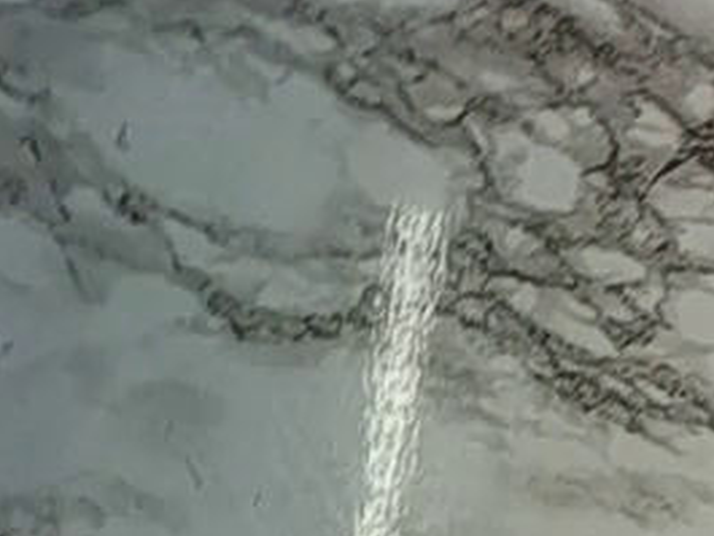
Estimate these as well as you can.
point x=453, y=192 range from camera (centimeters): 25.7
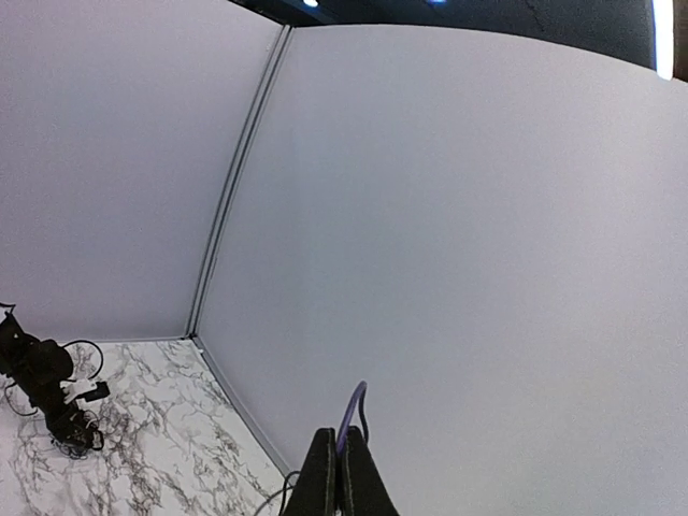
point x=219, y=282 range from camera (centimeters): 100.6
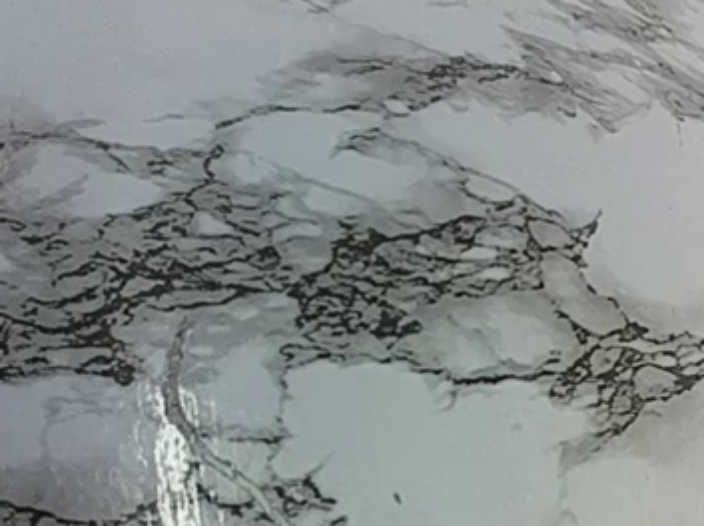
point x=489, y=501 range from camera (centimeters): 11.5
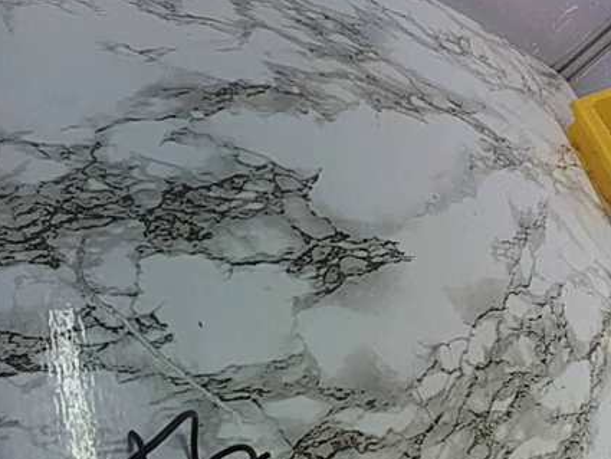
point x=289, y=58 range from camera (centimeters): 26.0
